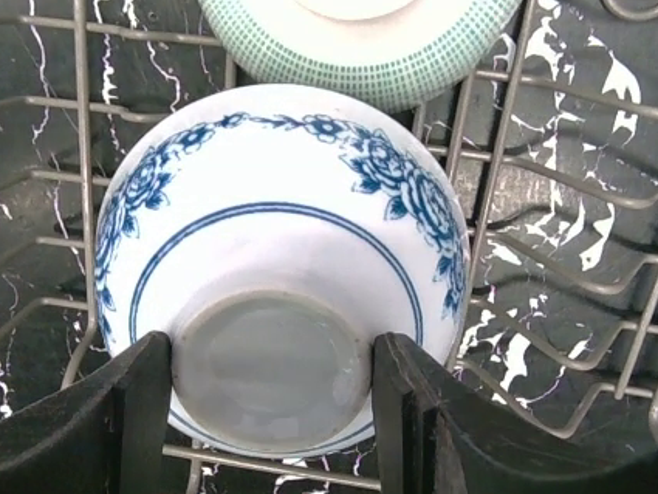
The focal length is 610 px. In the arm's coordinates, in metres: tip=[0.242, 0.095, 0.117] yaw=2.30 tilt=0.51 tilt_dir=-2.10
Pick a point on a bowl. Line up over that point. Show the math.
Bowl: at (282, 226)
Spot straight below the gripper: (276, 343)
Error right in the picture ≈ 0.003 m
Error up in the picture ≈ 0.030 m
Picture right, in the arm's axes = (cos(yaw), sin(yaw)) = (cos(2.30), sin(2.30)) = (-0.666, 0.746)
Picture up, in the arm's axes = (-sin(yaw), cos(yaw)) = (-0.746, -0.666)
Move = error right · picture right + error up · picture up = 0.003 · (-0.666, 0.746) + 0.030 · (-0.746, -0.666) = (-0.024, -0.018) m
Target = tip + move = (0.242, 0.095) + (-0.024, -0.018) = (0.218, 0.077) m
Distance to move = √((-0.024)² + (-0.018)²) = 0.030 m
Lined up before the move (within 0.02 m)? 0.030 ≥ 0.02, so no
